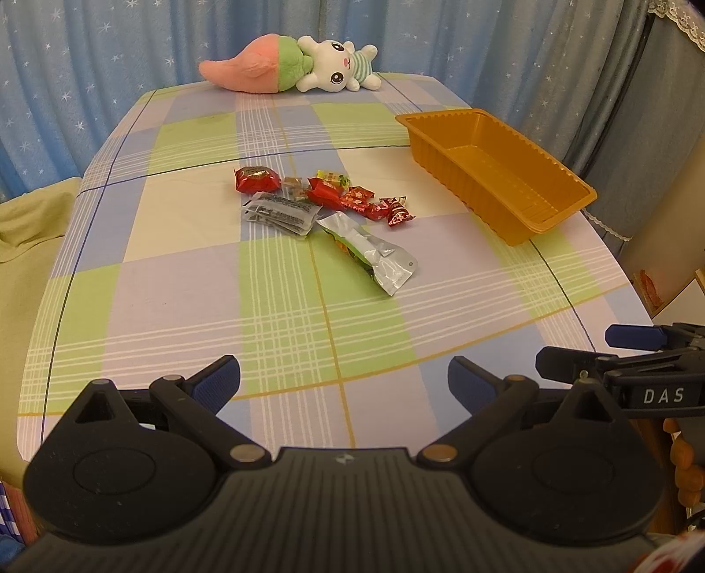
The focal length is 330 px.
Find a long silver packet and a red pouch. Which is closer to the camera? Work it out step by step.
Long silver packet: at (385, 261), depth ≈ 32.3 cm
Red pouch: at (250, 180), depth ≈ 37.6 cm
Comparison: 32.3 < 37.6
Answer: long silver packet
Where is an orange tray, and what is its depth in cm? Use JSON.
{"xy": [520, 190], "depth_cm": 46.6}
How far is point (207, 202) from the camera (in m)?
0.385
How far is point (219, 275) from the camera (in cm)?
32.0
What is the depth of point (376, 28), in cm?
72.6
